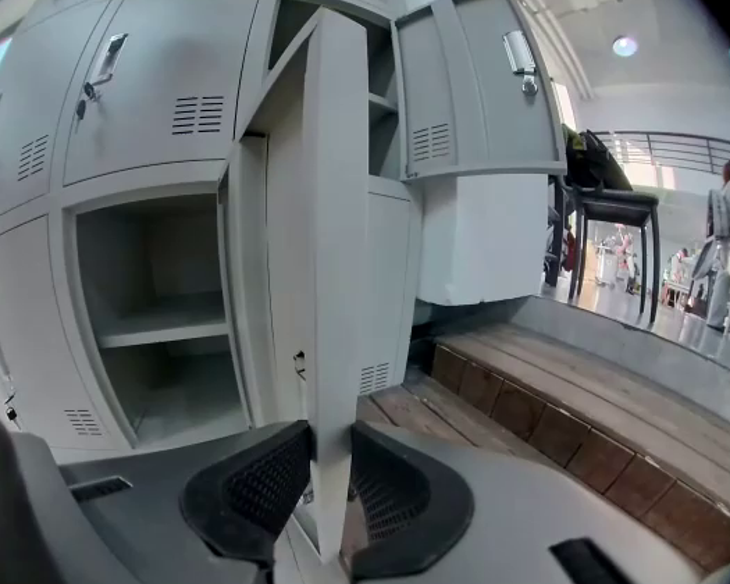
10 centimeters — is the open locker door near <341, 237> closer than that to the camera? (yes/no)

yes

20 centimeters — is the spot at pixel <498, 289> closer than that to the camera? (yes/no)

no

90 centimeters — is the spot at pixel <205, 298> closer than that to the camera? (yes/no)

yes

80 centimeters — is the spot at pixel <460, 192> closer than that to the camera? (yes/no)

yes

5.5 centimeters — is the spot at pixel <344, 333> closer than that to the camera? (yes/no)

no

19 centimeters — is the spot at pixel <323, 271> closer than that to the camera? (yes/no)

yes

